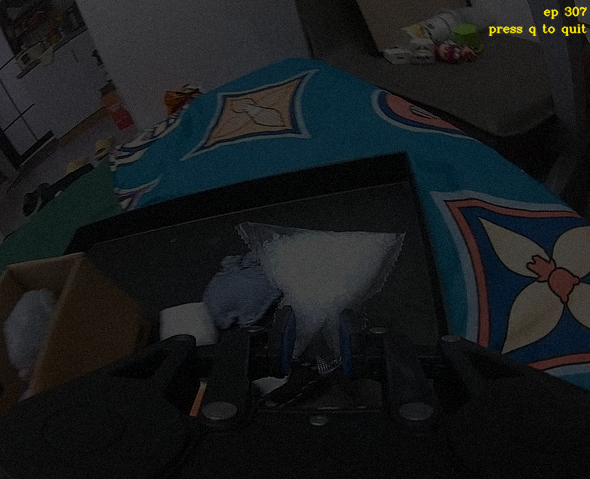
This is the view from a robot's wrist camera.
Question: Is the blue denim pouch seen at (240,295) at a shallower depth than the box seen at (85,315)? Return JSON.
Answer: {"estimate": false}

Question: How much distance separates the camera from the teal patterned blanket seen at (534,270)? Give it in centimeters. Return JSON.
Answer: {"estimate_cm": 19.6}

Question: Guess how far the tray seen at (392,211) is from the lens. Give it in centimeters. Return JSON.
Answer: {"estimate_cm": 26.9}

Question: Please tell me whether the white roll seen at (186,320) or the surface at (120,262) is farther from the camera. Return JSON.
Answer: {"estimate": "surface at (120,262)"}

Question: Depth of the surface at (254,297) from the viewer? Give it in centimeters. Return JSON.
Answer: {"estimate_cm": 24.2}

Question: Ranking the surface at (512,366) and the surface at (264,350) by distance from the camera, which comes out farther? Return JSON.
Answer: {"estimate": "surface at (264,350)"}

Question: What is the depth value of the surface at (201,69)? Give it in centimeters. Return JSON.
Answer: {"estimate_cm": 135.2}

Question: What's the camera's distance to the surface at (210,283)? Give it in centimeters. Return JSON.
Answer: {"estimate_cm": 26.6}

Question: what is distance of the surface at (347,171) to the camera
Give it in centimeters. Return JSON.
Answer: {"estimate_cm": 28.5}

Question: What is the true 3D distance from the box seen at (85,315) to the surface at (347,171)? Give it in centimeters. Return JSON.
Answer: {"estimate_cm": 23.9}

